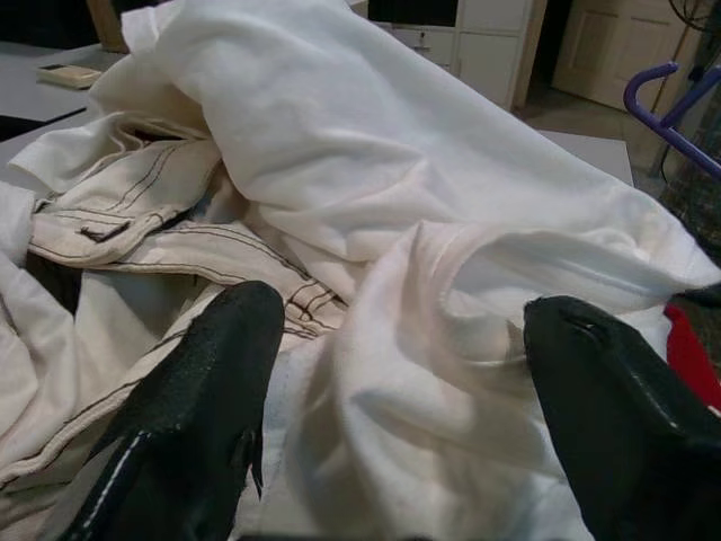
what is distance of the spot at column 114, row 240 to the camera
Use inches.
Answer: 6.9
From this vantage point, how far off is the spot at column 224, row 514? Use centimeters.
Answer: 7.0
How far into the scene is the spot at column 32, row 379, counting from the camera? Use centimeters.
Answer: 13.4
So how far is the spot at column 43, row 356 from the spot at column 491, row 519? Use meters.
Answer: 0.140
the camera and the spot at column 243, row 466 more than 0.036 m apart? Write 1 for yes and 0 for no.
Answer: 1
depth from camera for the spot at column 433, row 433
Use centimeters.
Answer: 9.7
